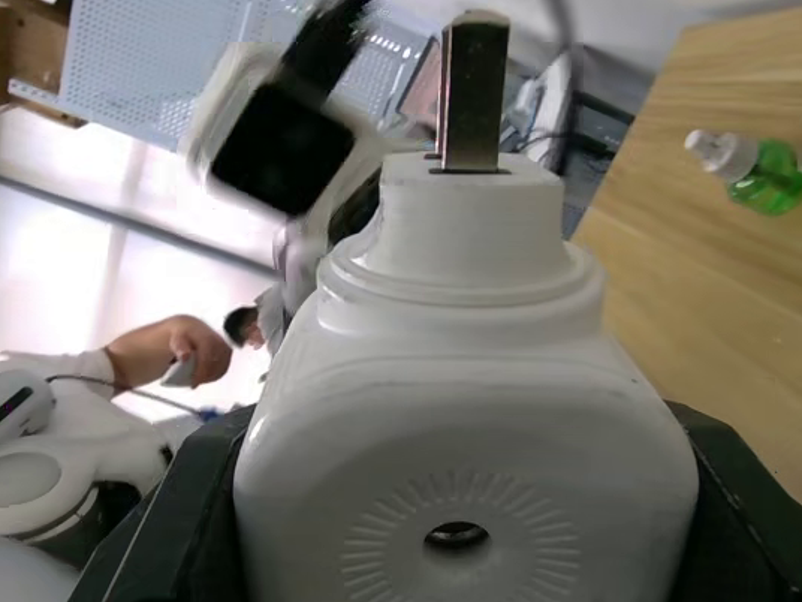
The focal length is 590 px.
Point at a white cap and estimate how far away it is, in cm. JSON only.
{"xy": [729, 154], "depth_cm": 38.2}
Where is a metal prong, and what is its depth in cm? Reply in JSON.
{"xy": [476, 50], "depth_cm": 6.8}
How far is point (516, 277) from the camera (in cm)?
6.8
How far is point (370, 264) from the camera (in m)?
0.072
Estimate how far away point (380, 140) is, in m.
0.213
